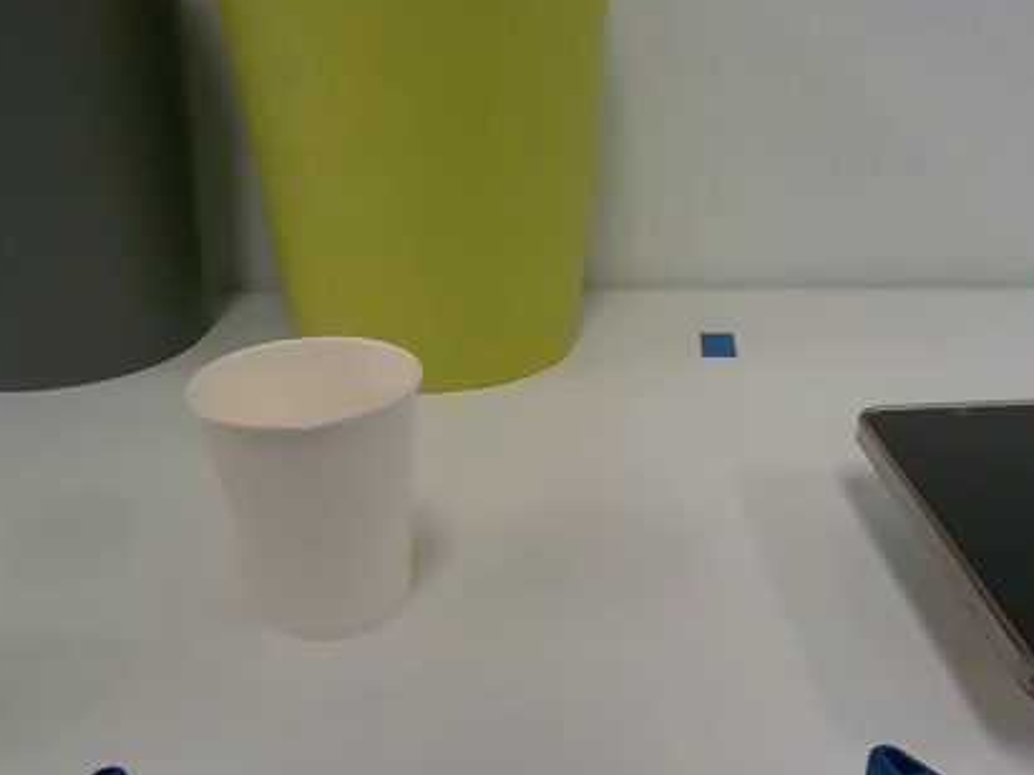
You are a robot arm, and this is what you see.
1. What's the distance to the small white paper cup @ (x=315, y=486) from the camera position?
That's 28.8 centimeters.
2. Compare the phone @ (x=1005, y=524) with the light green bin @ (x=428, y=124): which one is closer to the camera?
The phone is the nearer one.
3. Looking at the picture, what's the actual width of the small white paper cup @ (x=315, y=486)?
Approximately 5.9 centimeters.
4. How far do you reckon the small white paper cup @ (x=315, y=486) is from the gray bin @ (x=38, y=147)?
Estimated: 29.1 centimeters.
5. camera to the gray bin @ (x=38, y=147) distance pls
I'd estimate 46.4 centimeters.
